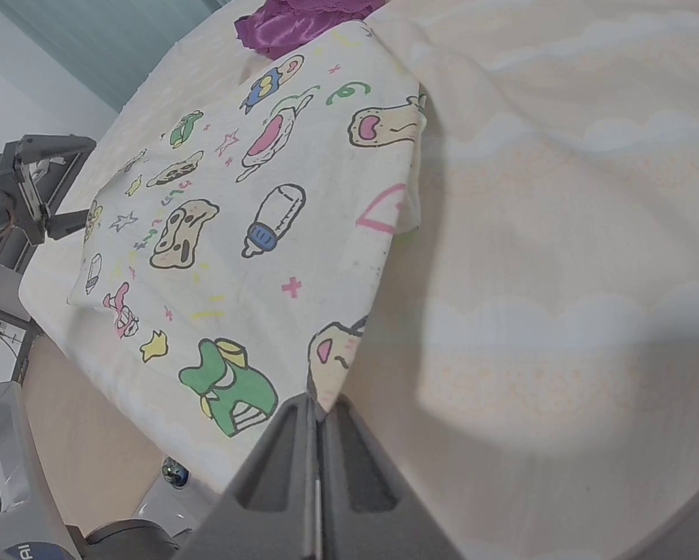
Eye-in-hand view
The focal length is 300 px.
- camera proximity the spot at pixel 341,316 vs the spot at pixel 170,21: spot at pixel 341,316
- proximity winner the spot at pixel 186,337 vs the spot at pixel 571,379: spot at pixel 571,379
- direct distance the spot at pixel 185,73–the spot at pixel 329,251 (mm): 706
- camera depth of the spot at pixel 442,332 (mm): 101
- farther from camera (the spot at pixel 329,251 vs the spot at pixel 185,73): spot at pixel 185,73
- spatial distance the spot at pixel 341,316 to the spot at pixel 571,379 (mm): 75
